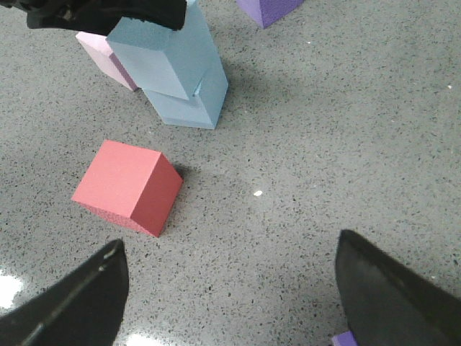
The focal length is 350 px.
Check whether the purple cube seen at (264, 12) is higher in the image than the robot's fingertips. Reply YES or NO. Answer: YES.
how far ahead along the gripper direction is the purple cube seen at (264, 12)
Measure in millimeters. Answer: 350 mm forward.
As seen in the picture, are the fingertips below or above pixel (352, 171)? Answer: Below.
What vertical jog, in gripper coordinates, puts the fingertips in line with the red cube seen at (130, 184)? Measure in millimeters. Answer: 49 mm down.
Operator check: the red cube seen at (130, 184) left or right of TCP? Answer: Left.
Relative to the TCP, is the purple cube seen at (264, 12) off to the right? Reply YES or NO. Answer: YES.
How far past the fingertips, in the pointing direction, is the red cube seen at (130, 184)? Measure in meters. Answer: About 0.174 m.
